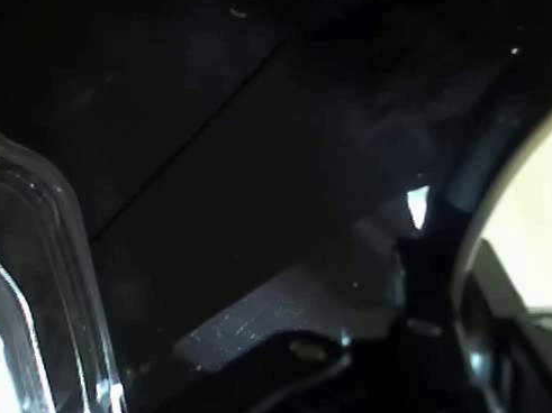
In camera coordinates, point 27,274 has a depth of 9.3 inches.
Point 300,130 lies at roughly 9.2 inches from the camera.
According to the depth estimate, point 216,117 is 9.0 inches from the camera.
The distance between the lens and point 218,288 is 10.0 inches.
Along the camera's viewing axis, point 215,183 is 9.4 inches out.
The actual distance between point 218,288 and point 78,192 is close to 2.0 inches.
